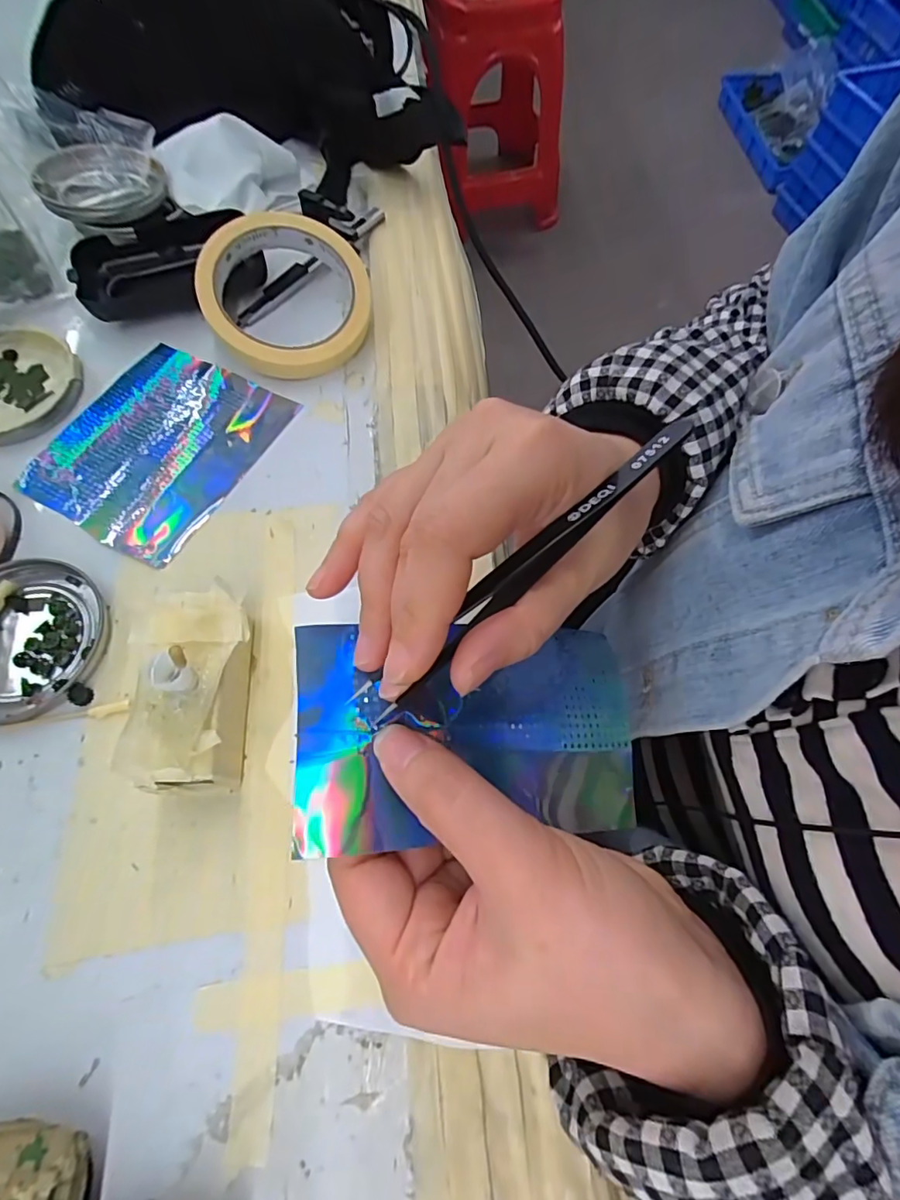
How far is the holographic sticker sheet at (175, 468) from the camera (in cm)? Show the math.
Opposite edges: (225, 369), (85, 532)
True size across the line of sight: about 12.0 cm
Size in pixels = sqrt((225 - 85)^2 + (532 - 369)^2) = 215 px
Focal length: about 530 px
Depth = focal length * true size / size in pixels = 530 * 12.0 / 215 = 29.6 cm
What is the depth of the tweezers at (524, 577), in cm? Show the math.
Opposite edges: (349, 702), (691, 428)
True size across the line of sight: about 13.5 cm
Size in pixels = sqrt((691 - 349)^2 + (702 - 428)^2) = 438 px
Depth = focal length * true size / size in pixels = 530 * 13.5 / 438 = 16.3 cm
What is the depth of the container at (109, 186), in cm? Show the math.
Opposite edges: (32, 186), (169, 186)
True size across the line of sight: about 8.9 cm
Size in pixels = 169 - 32 = 137 px
Depth = focal length * true size / size in pixels = 530 * 8.9 / 137 = 34.4 cm
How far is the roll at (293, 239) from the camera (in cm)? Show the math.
Opposite edges: (196, 296), (372, 296)
True size across the line of sight: about 10.5 cm
Size in pixels = 372 - 196 = 176 px
Depth = focal length * true size / size in pixels = 530 * 10.5 / 176 = 31.6 cm
